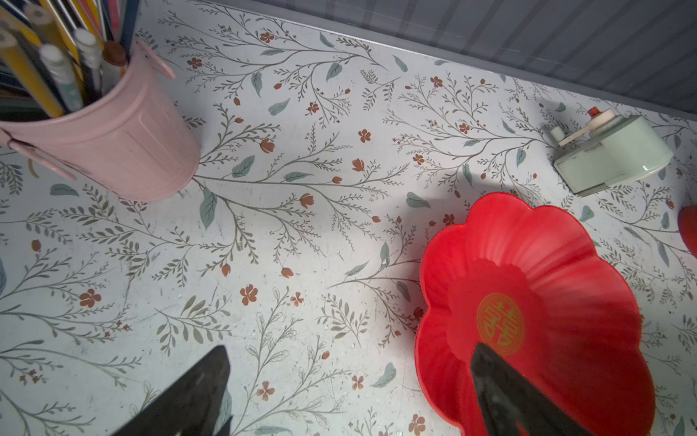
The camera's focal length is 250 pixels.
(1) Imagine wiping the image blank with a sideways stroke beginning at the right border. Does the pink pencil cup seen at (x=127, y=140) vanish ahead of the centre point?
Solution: no
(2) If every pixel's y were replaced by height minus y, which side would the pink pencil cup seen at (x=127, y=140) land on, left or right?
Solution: left
